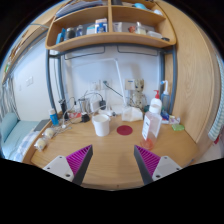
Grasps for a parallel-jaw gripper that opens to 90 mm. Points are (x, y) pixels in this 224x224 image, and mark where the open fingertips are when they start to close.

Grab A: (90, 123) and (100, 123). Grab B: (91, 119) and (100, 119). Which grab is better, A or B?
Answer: A

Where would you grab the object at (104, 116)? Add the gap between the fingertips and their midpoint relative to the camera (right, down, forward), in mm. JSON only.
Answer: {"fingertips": [[92, 124], [110, 122]], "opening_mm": 90, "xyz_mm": [-54, 59, 430]}

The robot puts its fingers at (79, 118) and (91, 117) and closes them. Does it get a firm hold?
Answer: Yes

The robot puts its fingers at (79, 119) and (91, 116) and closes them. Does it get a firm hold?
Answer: Yes

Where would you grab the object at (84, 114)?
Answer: [[80, 118], [90, 117]]

